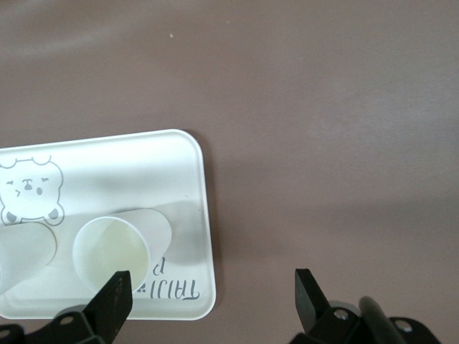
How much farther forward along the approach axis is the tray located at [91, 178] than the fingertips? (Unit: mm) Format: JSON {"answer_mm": 179}
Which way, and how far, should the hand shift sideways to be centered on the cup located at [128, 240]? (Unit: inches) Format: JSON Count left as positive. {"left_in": 4.3}
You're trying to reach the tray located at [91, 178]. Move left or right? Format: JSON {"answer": "left"}
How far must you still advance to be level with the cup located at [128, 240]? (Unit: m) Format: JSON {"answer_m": 0.158}
